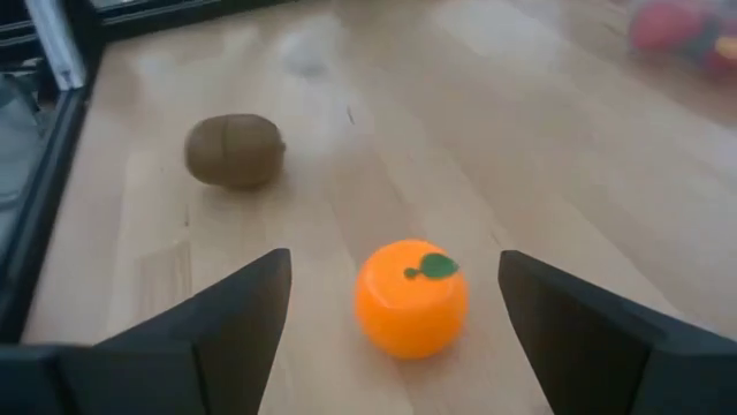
If the toy orange at [410, 286] is dragged toward the red fruit at [669, 21], which side of the toy orange at [410, 286] trails, left or right? -> left
Would a robot be mistaken if it reported that the toy orange at [410, 286] appears right of the red fruit at [669, 21] in the camera image? -> yes
Assuming identical actual sizes, which would cover more pixels: the toy orange at [410, 286] or the red fruit at [669, 21]? -> the toy orange
